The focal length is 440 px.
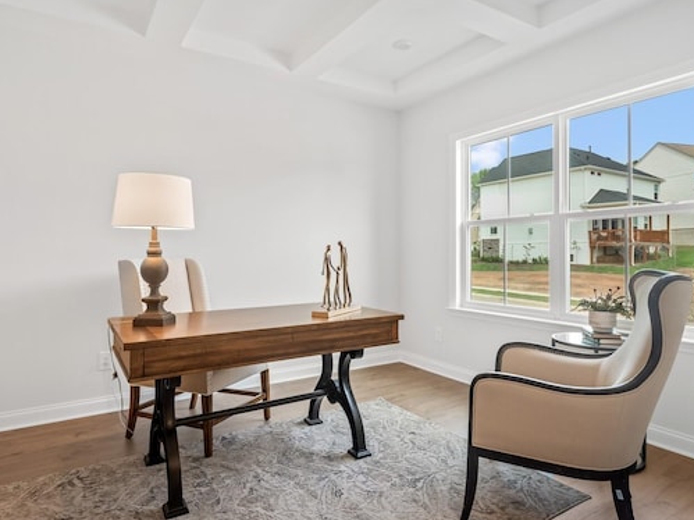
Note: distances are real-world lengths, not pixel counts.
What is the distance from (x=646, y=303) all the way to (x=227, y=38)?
3.01 metres

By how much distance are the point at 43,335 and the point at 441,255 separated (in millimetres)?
3142

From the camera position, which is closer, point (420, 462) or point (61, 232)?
point (420, 462)

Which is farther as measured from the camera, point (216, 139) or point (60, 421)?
point (216, 139)

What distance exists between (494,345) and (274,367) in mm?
1799

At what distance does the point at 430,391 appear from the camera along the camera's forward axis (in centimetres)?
354

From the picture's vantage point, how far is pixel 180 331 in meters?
1.89

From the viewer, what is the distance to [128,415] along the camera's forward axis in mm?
2695

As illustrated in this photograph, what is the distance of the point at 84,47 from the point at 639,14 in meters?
3.52

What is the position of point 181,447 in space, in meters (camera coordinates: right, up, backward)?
(-0.94, -1.05, -2.50)

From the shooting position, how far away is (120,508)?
1.91 meters

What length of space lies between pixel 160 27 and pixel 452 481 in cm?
309

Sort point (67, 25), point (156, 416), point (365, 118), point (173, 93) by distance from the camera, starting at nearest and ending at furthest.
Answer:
1. point (156, 416)
2. point (67, 25)
3. point (173, 93)
4. point (365, 118)

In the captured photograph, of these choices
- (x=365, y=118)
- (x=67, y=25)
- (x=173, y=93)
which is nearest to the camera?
(x=67, y=25)

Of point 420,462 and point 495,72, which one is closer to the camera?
point 420,462

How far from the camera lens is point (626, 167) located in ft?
9.41

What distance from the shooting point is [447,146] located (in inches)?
157

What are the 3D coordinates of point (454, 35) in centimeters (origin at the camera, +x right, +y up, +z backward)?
(77, 163, -319)

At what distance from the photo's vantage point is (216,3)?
2689 mm

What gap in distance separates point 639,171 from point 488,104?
1257mm

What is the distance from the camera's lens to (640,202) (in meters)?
2.80

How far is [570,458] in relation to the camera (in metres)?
1.71

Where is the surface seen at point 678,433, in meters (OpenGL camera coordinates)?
(1.84, -0.96, -2.55)
